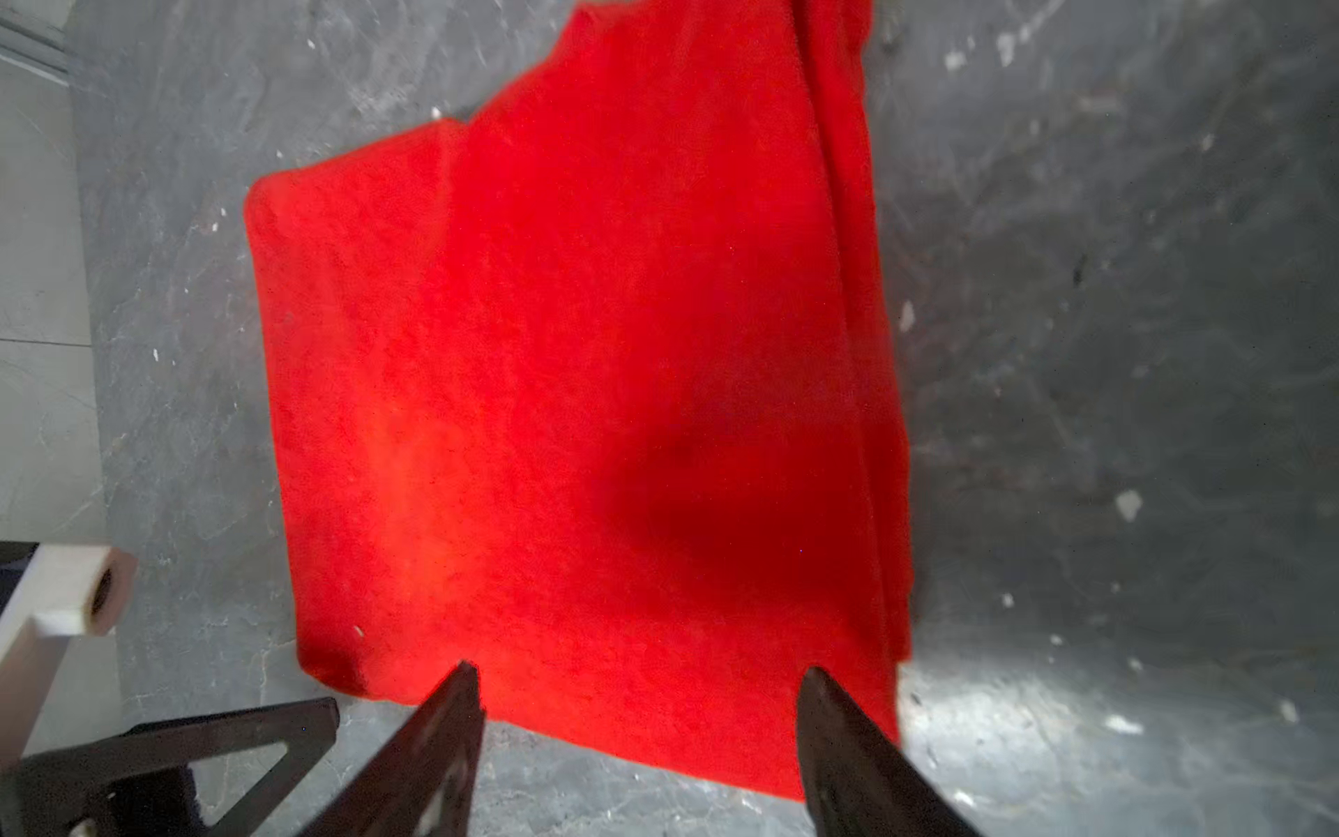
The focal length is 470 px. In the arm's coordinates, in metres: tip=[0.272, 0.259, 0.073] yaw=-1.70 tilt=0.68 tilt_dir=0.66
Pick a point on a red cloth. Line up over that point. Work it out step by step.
Red cloth: at (593, 437)
Going straight down, the gripper lands at: (726, 595)
Offset right in the picture ≈ -0.042 m
Offset up in the picture ≈ 0.044 m
Picture right, in the arm's axes = (cos(yaw), sin(yaw)) = (cos(-1.70), sin(-1.70)) = (-0.129, -0.992)
Picture up, in the arm's axes = (-sin(yaw), cos(yaw)) = (0.992, -0.129)
Move = offset right · picture right + offset up · picture up = -0.042 · (-0.129, -0.992) + 0.044 · (0.992, -0.129) = (0.049, 0.036) m
Goal = tip + move = (0.272, 0.259) + (0.049, 0.036) = (0.321, 0.295) m
Length of the move = √(0.049² + 0.036²) = 0.061 m
Lined up before moving (within 0.02 m)? 0.061 ≥ 0.02, so no
